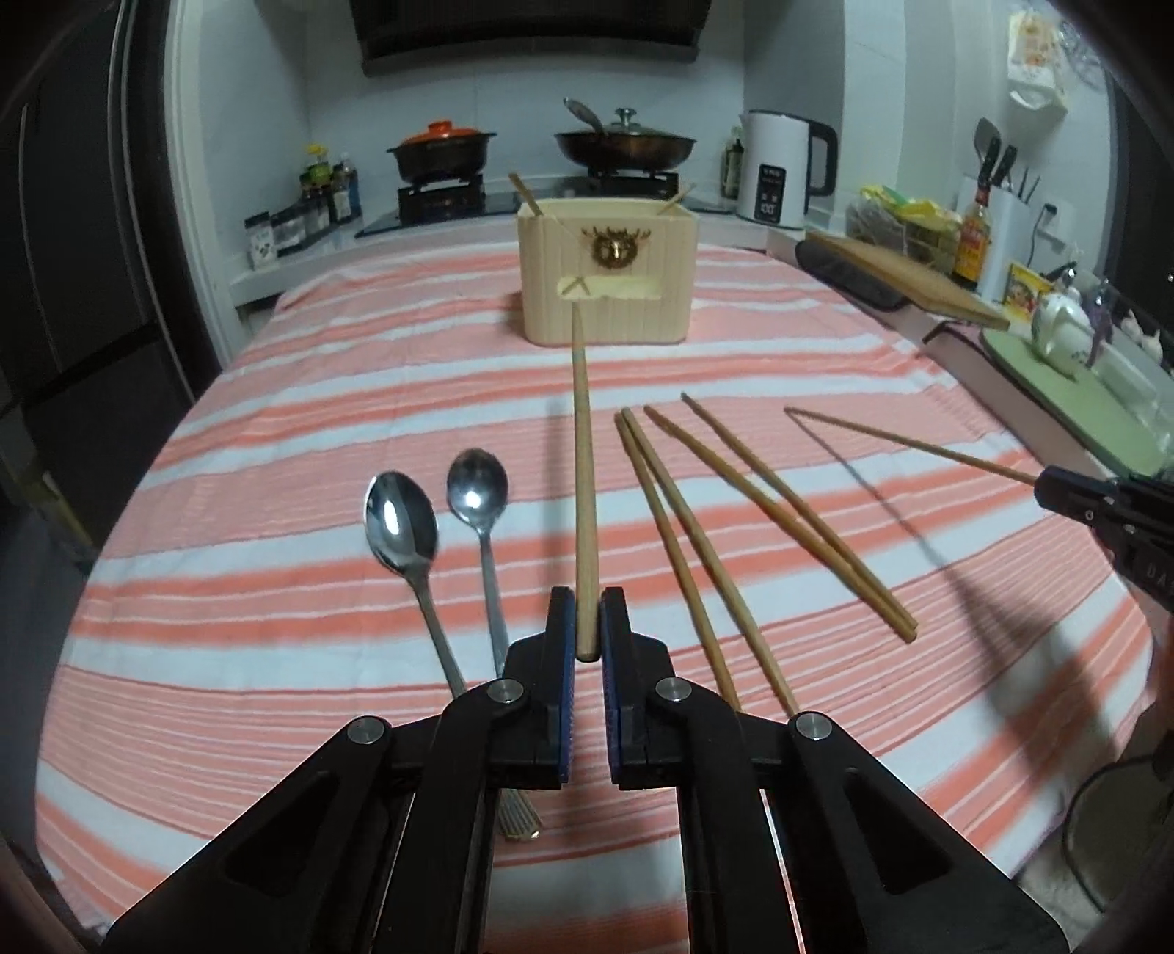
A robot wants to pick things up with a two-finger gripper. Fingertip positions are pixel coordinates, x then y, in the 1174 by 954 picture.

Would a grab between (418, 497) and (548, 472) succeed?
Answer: No

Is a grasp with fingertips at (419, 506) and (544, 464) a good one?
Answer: No

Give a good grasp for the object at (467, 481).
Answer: [[426, 474], [547, 495]]

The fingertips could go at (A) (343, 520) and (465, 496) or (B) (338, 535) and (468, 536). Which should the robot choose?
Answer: B

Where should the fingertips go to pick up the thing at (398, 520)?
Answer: [[353, 534], [453, 522]]

